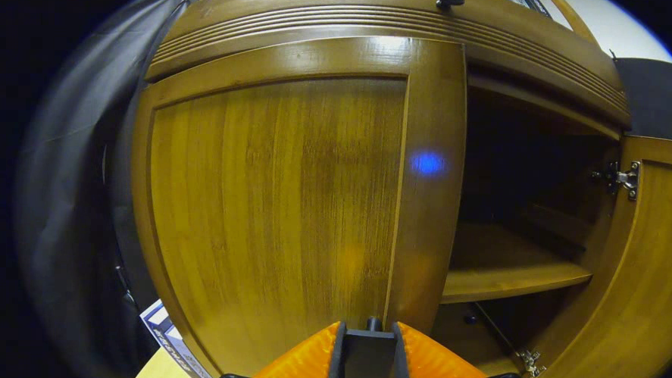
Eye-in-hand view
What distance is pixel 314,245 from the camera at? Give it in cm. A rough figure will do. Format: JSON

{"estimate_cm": 15}

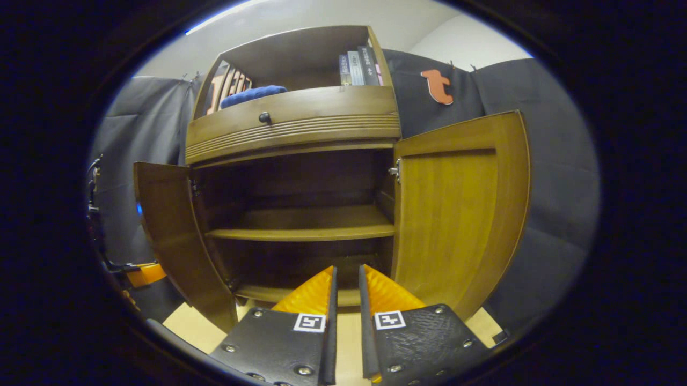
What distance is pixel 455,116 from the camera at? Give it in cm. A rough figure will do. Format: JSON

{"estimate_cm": 68}

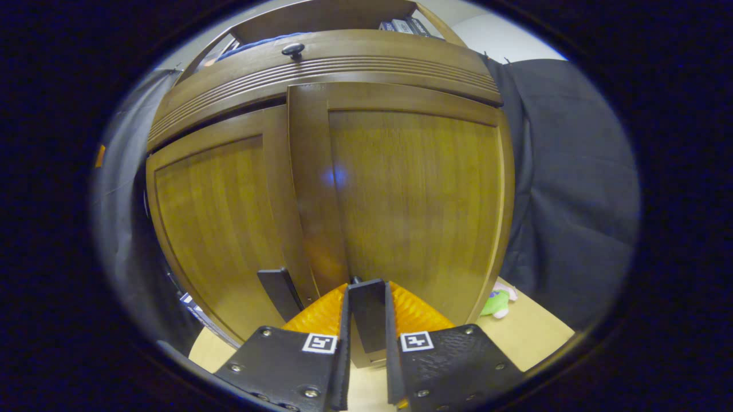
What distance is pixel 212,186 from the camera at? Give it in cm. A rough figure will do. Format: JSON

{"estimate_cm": 14}

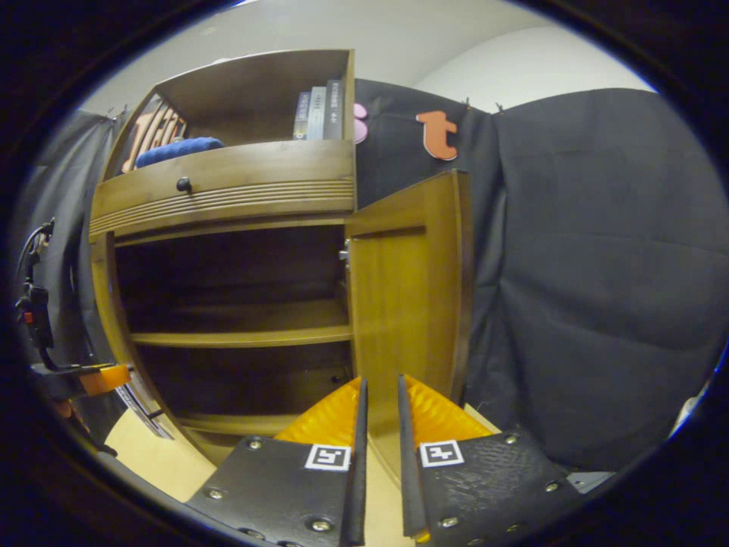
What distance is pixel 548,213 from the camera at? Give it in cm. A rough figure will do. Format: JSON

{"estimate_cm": 68}

